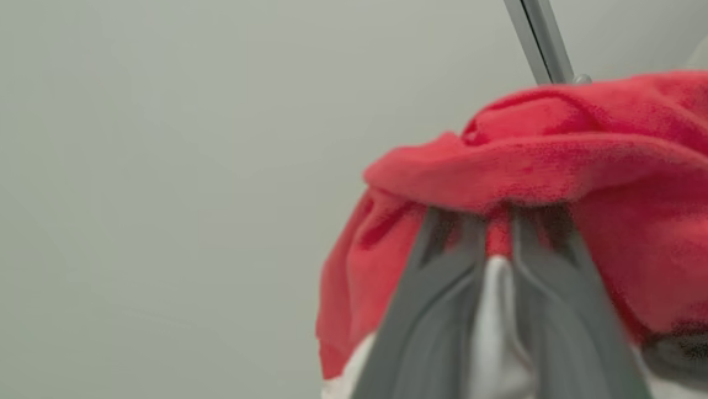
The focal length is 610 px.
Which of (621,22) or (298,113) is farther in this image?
(621,22)

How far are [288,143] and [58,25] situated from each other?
8.53 inches

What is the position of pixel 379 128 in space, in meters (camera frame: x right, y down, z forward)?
(0.029, -0.079, 0.687)

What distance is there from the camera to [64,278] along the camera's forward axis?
584 millimetres

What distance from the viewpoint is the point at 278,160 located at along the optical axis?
0.643 metres

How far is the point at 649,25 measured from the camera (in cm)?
86.1

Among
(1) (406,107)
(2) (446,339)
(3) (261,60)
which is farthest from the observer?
(1) (406,107)

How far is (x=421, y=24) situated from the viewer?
678mm

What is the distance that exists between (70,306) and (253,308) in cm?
15.8

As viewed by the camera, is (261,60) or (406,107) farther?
(406,107)

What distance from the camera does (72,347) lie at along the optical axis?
602 mm

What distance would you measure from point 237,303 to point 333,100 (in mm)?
225

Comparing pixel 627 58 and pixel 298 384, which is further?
pixel 627 58

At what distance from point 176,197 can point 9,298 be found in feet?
0.475

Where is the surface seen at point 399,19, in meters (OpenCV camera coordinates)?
(0.049, -0.200, 0.664)

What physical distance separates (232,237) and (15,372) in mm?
197

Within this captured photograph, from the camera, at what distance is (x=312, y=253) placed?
0.683 meters

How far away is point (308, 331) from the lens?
2.305ft

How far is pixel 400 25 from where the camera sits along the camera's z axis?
0.667 m

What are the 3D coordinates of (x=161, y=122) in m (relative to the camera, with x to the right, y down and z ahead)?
(-0.165, -0.070, 0.586)

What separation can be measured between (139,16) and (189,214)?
18.3 cm

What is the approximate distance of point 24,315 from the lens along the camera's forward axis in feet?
1.900

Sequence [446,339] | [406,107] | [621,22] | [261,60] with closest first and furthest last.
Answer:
[446,339], [261,60], [406,107], [621,22]
